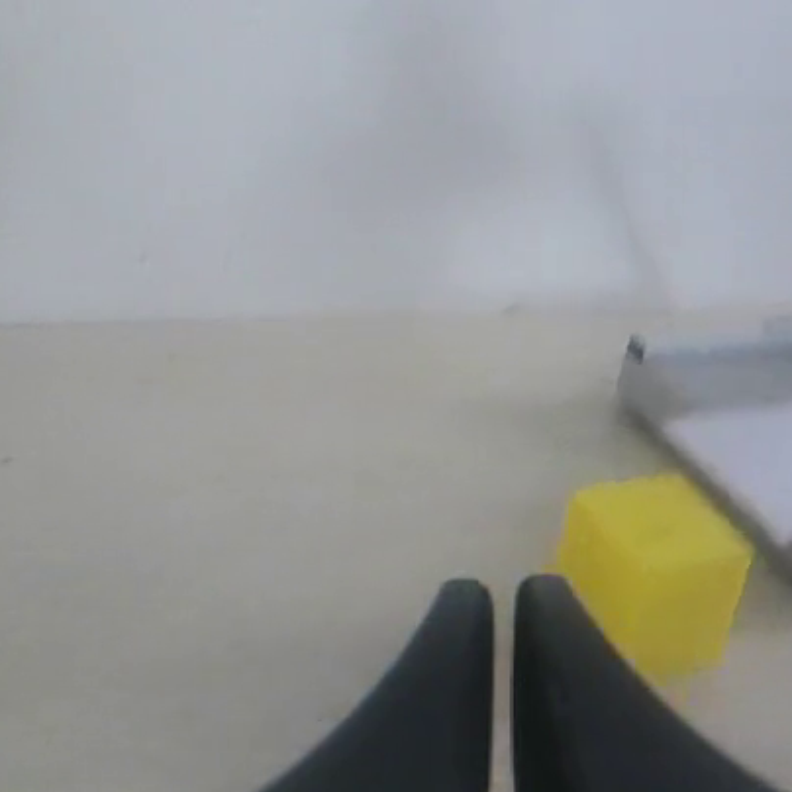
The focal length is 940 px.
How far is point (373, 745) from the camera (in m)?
0.079
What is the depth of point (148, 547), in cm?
43.4
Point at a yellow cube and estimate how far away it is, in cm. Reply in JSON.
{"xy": [655, 563], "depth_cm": 38.6}
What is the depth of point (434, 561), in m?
0.460
